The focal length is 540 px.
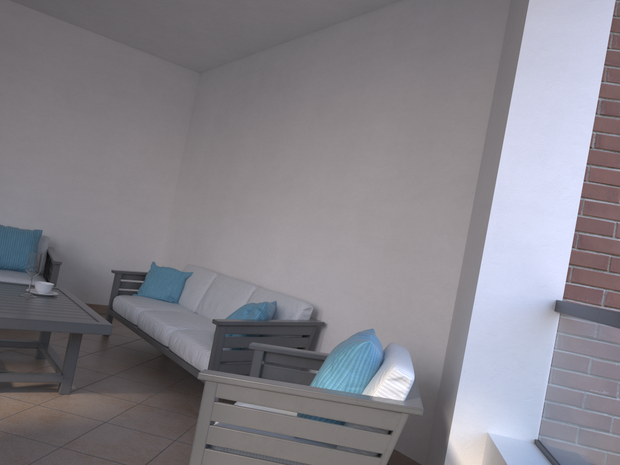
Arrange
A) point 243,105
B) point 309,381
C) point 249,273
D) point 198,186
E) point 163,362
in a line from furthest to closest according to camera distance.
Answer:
point 198,186 > point 243,105 > point 249,273 > point 163,362 > point 309,381

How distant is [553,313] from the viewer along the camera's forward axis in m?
2.25

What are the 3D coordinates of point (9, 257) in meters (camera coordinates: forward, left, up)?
(4.83, 2.70, -0.22)

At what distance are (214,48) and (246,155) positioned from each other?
3.95 feet

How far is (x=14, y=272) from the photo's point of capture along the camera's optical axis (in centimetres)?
477

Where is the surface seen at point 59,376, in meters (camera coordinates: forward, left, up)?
(3.14, 1.46, -0.84)

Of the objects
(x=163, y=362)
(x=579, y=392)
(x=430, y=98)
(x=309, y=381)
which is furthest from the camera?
(x=163, y=362)

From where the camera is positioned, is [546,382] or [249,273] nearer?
[546,382]

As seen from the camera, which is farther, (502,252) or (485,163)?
(485,163)

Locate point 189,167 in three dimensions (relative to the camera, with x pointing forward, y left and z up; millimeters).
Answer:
(6048, 1361, 733)

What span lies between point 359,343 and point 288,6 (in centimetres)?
299

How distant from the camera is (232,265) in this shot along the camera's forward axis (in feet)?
16.0

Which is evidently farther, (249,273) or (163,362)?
(249,273)

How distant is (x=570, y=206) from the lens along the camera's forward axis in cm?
227

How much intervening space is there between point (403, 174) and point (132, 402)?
217 centimetres

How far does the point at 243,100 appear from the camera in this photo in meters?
5.28

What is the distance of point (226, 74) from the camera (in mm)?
5701

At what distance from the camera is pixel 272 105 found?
15.8ft

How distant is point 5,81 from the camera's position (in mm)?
5143

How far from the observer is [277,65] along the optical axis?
4.87 metres

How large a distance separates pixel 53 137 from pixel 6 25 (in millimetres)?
1099

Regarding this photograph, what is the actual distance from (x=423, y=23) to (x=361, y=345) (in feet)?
7.65

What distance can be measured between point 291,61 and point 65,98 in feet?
8.07
